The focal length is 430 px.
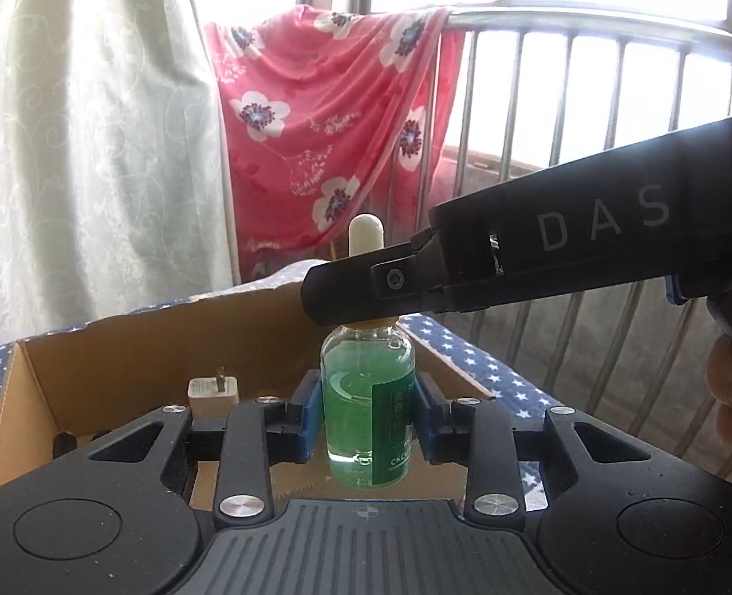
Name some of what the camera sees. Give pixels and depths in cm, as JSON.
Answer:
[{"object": "open cardboard box", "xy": [98, 379], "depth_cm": 30.2}, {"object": "metal railing", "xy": [598, 26], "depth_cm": 69.6}, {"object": "red floral cloth", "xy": [328, 120], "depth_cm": 123.8}]

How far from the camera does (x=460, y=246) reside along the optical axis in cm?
9.4

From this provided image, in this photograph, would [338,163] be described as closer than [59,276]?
No

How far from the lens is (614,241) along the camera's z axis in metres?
0.079

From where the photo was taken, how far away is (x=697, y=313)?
72.5 cm

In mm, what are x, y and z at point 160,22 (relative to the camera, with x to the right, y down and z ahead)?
(-479, -630, 763)

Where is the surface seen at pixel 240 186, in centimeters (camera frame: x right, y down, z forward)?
(-41.3, -36.3, 134.7)

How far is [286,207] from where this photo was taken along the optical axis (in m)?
1.367

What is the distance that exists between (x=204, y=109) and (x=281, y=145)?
1.241ft

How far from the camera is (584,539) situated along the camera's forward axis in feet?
0.165

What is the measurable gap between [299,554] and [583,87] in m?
1.043

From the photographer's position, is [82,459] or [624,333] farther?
[624,333]

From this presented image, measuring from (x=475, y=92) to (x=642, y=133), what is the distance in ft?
1.609

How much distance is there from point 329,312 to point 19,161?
33.66 inches

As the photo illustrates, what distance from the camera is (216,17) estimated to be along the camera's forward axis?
1.308 m

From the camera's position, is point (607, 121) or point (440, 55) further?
point (440, 55)

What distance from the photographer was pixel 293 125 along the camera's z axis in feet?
4.169

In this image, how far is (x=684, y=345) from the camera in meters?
0.762
